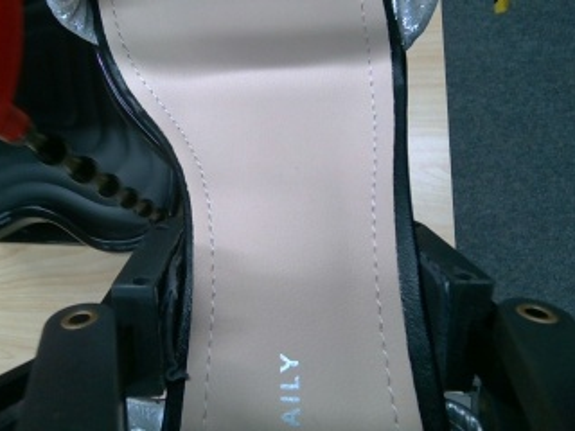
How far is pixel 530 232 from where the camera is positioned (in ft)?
3.315

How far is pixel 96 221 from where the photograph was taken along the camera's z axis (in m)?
0.338

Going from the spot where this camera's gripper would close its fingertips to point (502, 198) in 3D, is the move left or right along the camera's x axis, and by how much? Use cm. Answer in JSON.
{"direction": "right", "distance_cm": 53.8}

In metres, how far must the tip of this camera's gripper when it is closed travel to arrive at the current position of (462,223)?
1.010

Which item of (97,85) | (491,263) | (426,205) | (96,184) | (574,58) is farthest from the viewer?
(574,58)

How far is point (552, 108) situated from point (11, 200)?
1.230m

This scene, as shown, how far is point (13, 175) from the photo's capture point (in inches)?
13.52

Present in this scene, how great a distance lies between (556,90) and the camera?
1091 millimetres

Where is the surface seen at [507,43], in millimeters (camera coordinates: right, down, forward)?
(601, -473, 1127)

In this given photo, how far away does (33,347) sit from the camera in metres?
0.416

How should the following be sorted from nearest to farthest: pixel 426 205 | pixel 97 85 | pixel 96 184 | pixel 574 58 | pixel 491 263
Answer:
pixel 96 184 < pixel 97 85 < pixel 426 205 < pixel 491 263 < pixel 574 58

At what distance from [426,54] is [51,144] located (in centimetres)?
42.9

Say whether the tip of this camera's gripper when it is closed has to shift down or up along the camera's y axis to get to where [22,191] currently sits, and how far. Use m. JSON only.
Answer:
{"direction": "up", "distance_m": 0.031}

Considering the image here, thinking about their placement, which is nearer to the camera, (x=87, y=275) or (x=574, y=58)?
(x=87, y=275)

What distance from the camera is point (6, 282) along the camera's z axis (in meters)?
0.433

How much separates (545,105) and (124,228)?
45.19 inches

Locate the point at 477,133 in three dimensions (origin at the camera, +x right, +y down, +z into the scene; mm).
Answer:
(494, -215, 1070)

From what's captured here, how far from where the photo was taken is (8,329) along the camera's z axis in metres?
0.421

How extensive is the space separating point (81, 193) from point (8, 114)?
217mm

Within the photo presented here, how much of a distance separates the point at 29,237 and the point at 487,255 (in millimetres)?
979

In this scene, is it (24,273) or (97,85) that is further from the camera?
(24,273)

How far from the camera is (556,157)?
105.1cm

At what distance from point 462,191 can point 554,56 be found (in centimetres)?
46.0

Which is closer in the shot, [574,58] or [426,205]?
[426,205]

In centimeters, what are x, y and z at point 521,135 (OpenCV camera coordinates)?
(60.4, -20.8, 106.6)

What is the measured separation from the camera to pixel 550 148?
1.057 m

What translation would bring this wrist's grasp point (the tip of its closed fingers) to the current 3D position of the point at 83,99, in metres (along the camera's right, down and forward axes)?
(-0.182, -0.113, 0.221)
